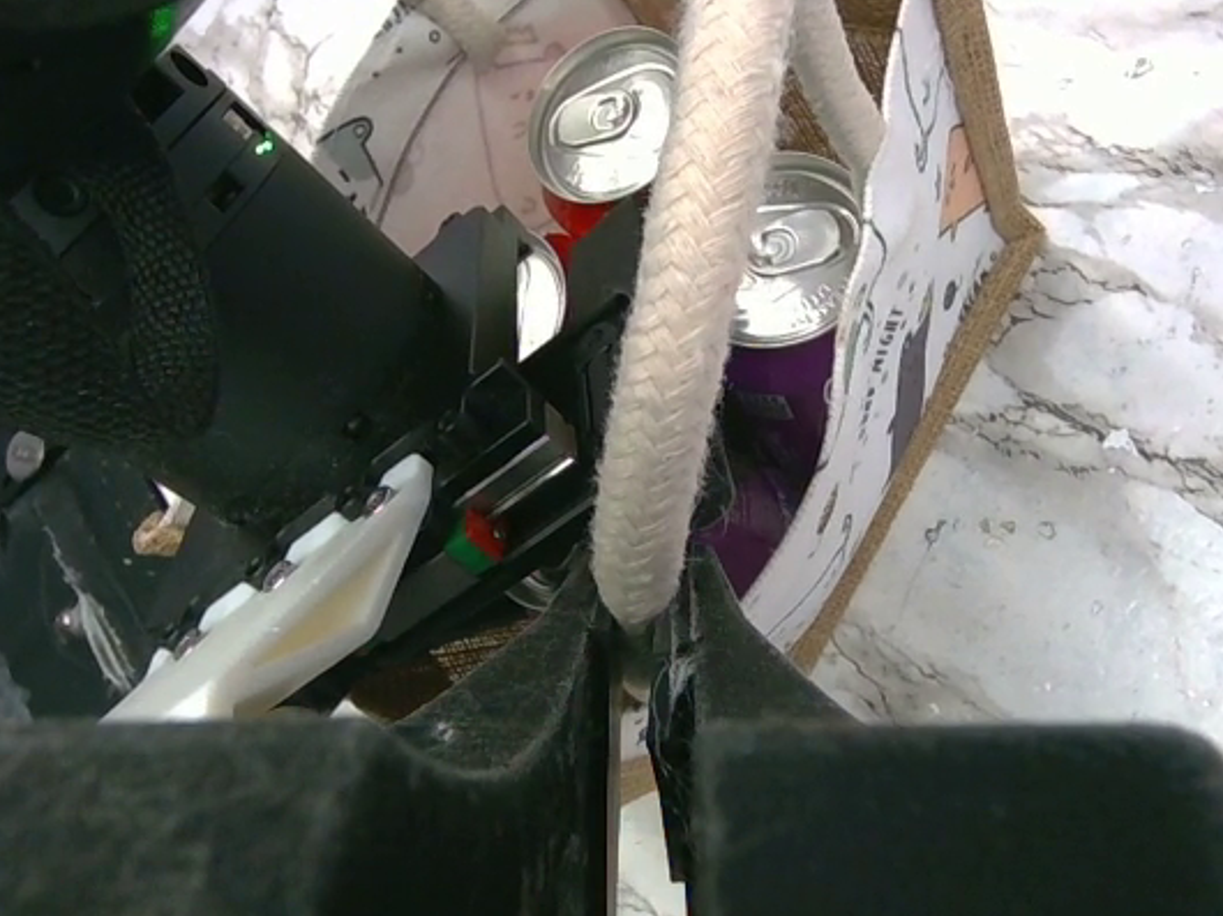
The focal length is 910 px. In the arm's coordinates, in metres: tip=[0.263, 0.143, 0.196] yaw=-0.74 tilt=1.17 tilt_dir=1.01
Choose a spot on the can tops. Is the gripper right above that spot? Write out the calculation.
Can tops: at (785, 243)
Where the gripper would land: (866, 620)
Error right in the picture ≈ 0.007 m (measured parallel to the ground, though from here the point appears left of the landing spot)
Error up in the picture ≈ 0.087 m
Picture right, in the arm's axes = (cos(yaw), sin(yaw)) = (cos(-0.74), sin(-0.74)) = (0.738, -0.674)
Picture up, in the arm's axes = (-sin(yaw), cos(yaw)) = (0.674, 0.738)
Move = error right × picture right + error up × picture up = 0.007 × (0.738, -0.674) + 0.087 × (0.674, 0.738) = (0.064, 0.059) m
New position = tip + move = (0.263, 0.143) + (0.064, 0.059) = (0.327, 0.202) m
Length of the move = √(0.064² + 0.059²) = 0.087 m
Lined up (within 0.02 m)? 0.087 ≥ 0.02, so no
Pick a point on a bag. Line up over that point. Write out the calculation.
Bag: at (1000, 303)
Where the gripper would land: (866, 620)
Error right in the picture ≈ 0.054 m
Error up in the picture ≈ 0.107 m
Picture right, in the arm's axes = (cos(yaw), sin(yaw)) = (cos(-0.74), sin(-0.74)) = (0.738, -0.674)
Picture up, in the arm's axes = (-sin(yaw), cos(yaw)) = (0.674, 0.738)
Move = error right × picture right + error up × picture up = 0.054 × (0.738, -0.674) + 0.107 × (0.674, 0.738) = (0.112, 0.043) m
New position = tip + move = (0.263, 0.143) + (0.112, 0.043) = (0.375, 0.186) m
Length of the move = √(0.112² + 0.043²) = 0.120 m
Lined up already (within 0.02 m)? 0.120 ≥ 0.02, so no
